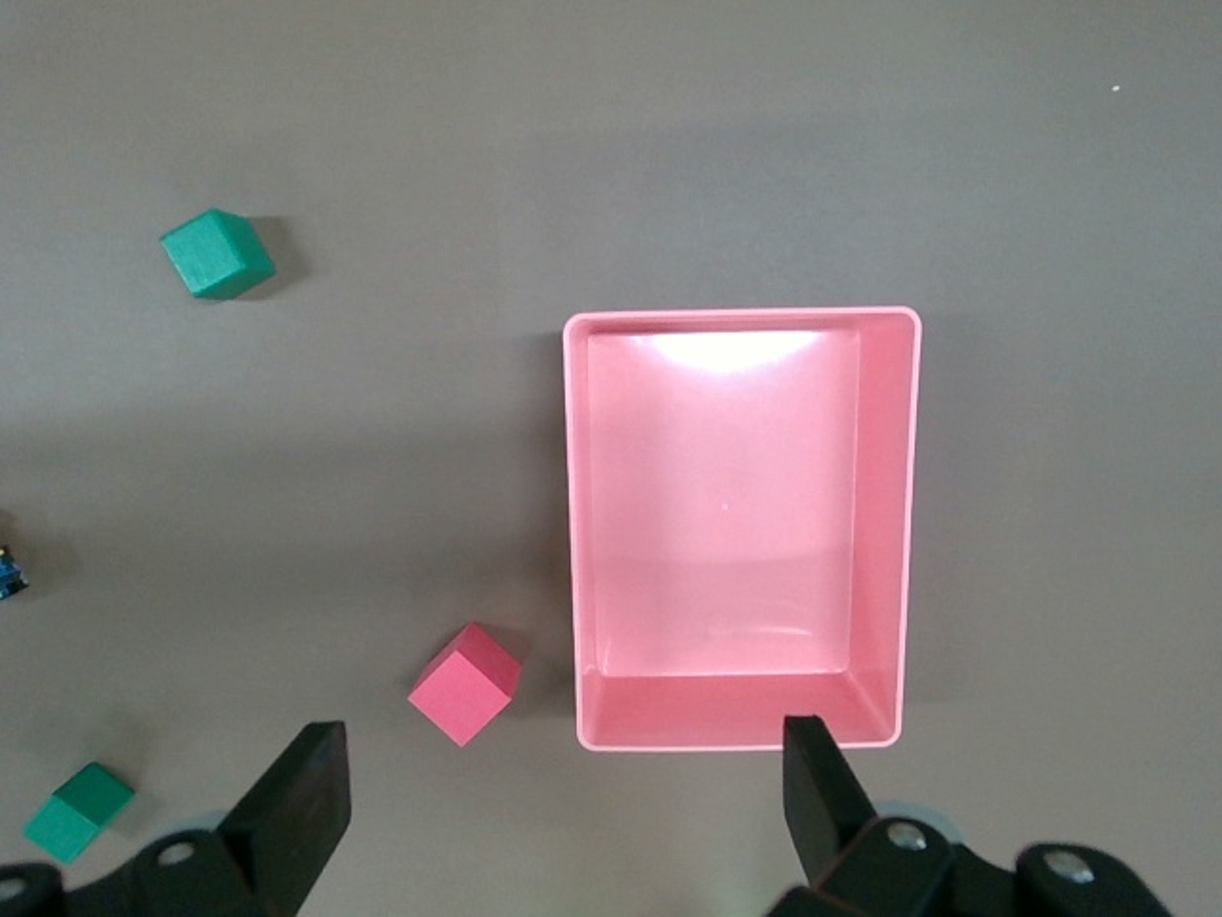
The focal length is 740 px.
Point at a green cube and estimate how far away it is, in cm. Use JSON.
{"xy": [218, 253], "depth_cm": 54.1}
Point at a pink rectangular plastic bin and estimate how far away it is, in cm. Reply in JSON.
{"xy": [739, 440], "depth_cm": 60.3}
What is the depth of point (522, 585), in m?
0.63
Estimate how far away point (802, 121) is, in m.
0.56
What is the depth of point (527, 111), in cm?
56.5
